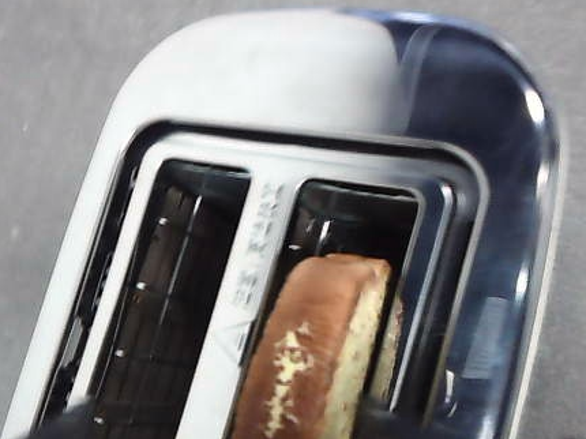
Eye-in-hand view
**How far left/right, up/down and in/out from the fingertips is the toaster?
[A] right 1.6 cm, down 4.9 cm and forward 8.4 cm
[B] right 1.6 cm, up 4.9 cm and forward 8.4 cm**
[B]

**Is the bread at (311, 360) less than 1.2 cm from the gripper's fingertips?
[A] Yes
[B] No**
[B]

